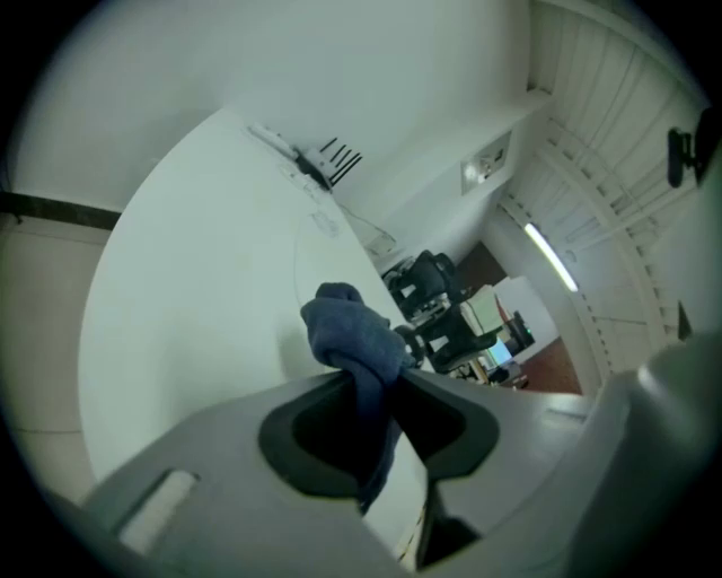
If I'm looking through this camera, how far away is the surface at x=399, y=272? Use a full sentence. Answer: The z-distance from the camera to the surface at x=399, y=272 is 2.046 m.
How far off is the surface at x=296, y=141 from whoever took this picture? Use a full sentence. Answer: Along the camera's viewing axis, the surface at x=296, y=141 is 0.640 m out.
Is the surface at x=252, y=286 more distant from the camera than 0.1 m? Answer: yep
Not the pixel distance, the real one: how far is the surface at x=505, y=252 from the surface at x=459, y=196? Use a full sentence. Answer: The real-world distance between the surface at x=505, y=252 and the surface at x=459, y=196 is approximately 2.727 m.
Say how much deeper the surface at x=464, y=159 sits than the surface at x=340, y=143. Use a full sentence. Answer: Relative to the surface at x=340, y=143, the surface at x=464, y=159 is further back by 0.201 m.
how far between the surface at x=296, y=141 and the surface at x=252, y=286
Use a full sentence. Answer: Measured in 3D, the distance from the surface at x=296, y=141 to the surface at x=252, y=286 is 0.869 m.
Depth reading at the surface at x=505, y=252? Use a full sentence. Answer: In this image, the depth of the surface at x=505, y=252 is roughly 3.078 m.
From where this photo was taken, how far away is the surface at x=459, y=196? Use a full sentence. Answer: Along the camera's viewing axis, the surface at x=459, y=196 is 1.379 m out.
